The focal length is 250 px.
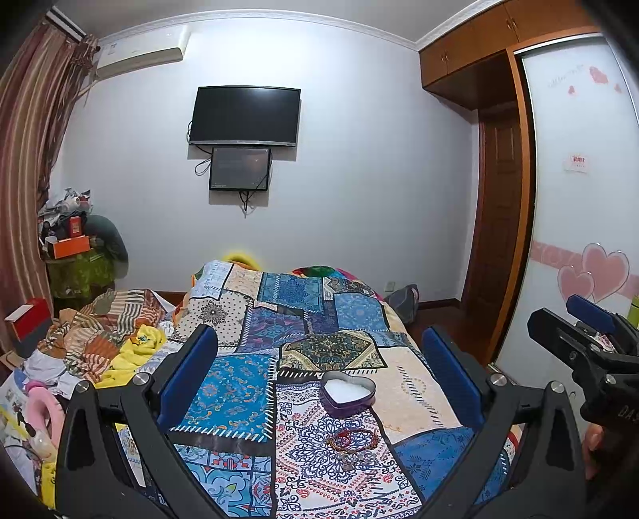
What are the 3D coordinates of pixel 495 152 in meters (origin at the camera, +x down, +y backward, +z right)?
(-0.944, -1.641, 1.570)

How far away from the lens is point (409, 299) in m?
1.755

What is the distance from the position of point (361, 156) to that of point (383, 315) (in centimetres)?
123.0

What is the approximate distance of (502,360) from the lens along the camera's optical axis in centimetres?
104.3

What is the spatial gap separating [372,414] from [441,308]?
2.197m

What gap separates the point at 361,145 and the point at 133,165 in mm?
1699

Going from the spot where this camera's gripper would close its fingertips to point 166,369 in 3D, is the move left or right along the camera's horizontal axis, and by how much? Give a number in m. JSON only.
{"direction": "left", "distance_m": 0.056}

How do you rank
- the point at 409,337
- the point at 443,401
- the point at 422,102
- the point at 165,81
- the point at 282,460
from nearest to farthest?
the point at 282,460
the point at 443,401
the point at 409,337
the point at 165,81
the point at 422,102

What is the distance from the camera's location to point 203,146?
4.631ft

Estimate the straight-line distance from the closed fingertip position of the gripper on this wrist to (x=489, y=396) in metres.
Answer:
0.093

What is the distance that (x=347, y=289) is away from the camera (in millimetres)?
1019

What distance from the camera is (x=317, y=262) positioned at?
5.915 ft

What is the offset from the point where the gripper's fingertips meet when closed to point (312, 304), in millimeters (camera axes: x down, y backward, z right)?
(147, -812, -29)

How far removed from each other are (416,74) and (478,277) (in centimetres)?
193.2

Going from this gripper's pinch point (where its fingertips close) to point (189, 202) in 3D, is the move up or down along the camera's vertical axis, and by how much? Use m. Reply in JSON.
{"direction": "up", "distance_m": 0.411}

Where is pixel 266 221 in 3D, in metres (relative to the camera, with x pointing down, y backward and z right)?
(-0.246, -1.642, -0.368)

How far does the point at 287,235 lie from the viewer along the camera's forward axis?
1703mm

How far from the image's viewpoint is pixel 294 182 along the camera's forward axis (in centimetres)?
162.4

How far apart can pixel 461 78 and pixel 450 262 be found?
1665 millimetres

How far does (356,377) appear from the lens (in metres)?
0.413

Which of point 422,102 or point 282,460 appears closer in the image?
point 282,460

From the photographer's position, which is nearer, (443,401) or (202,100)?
(443,401)

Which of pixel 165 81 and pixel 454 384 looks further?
pixel 165 81

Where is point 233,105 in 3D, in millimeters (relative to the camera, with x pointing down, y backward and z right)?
(-1005, -1323, -574)

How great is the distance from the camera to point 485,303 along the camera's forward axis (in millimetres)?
1815

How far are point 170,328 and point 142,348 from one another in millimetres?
199

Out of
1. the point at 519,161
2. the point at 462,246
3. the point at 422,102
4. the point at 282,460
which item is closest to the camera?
the point at 282,460
